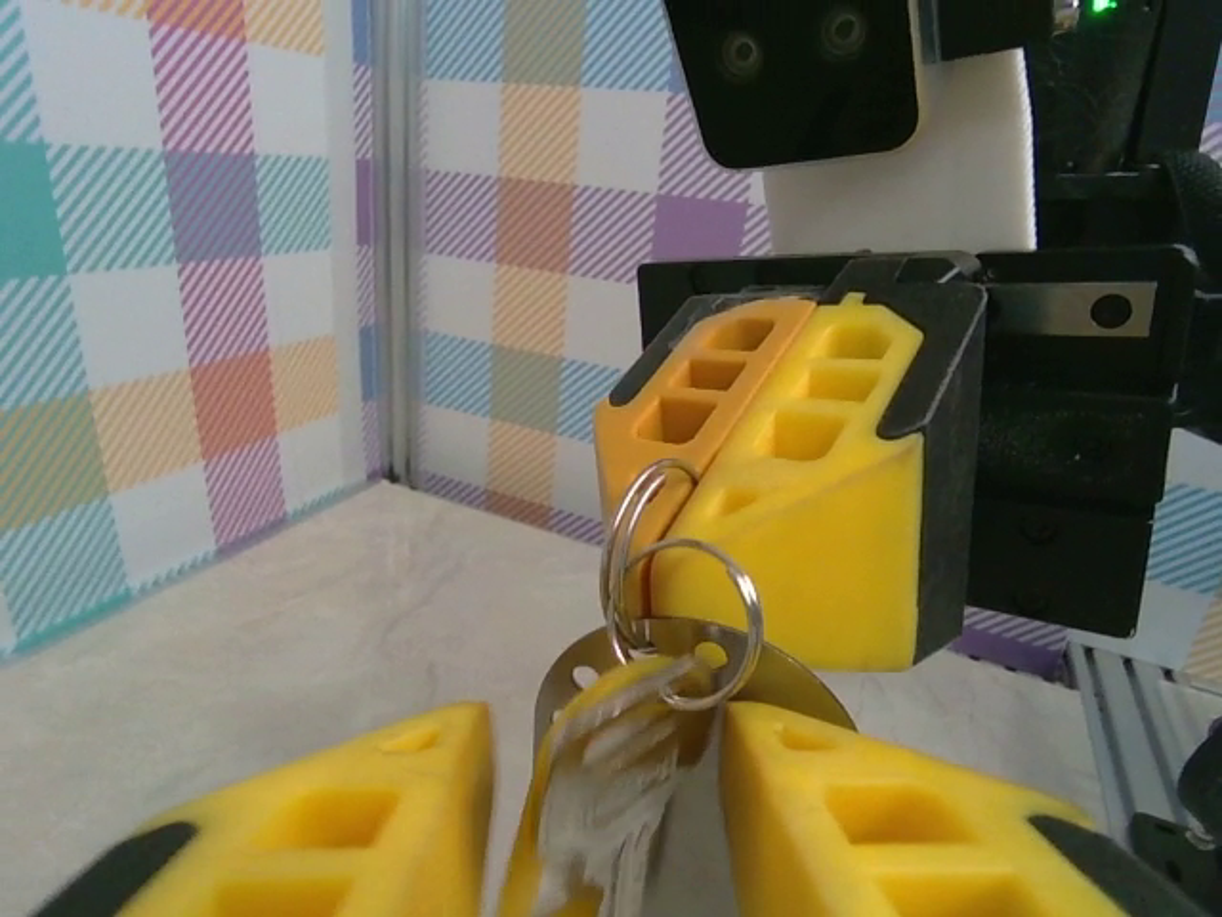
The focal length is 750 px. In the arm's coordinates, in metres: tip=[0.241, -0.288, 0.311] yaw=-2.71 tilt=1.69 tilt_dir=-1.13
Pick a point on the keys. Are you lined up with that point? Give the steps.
Keys: at (611, 812)
Spot straight below the gripper: (606, 744)
Offset right in the image ≈ 0.001 m
Offset up in the image ≈ -0.005 m
Image right, in the arm's axes = (cos(yaw), sin(yaw)) = (cos(-2.71), sin(-2.71)) = (-0.908, -0.418)
Image up, in the arm's axes = (-sin(yaw), cos(yaw)) = (0.418, -0.908)
Move = offset right × image right + offset up × image up = 0.001 × (-0.908, -0.418) + (-0.005) × (0.418, -0.908) = (-0.003, 0.004) m
New position = tip + move = (0.241, -0.288) + (-0.003, 0.004) = (0.238, -0.284) m
Length of the move = √((-0.003)² + 0.004²) = 0.005 m
Lined up (within 0.02 m)? 0.005 < 0.02, so yes
